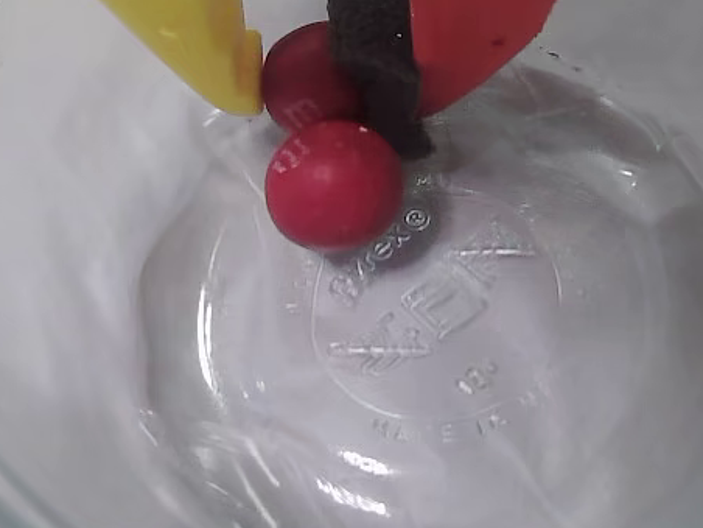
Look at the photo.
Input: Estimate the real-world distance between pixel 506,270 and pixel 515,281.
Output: roughly 0.3cm
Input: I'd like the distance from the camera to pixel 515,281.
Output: roughly 9.8cm
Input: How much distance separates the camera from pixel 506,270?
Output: roughly 9.9cm
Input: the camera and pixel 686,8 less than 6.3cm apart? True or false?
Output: false
